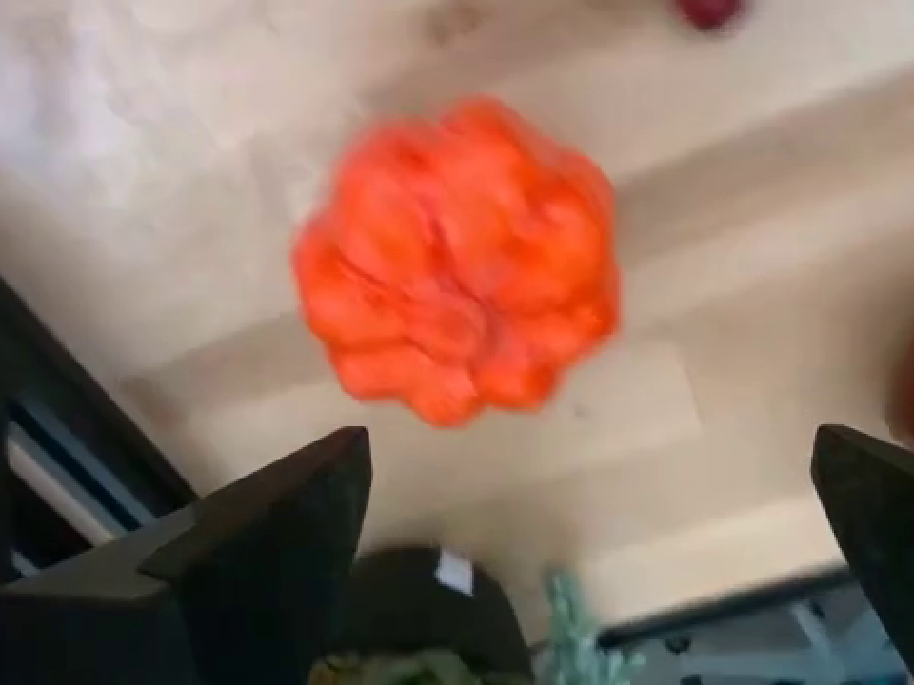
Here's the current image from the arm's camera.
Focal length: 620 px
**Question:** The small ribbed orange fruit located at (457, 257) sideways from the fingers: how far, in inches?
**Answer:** left by 1.0

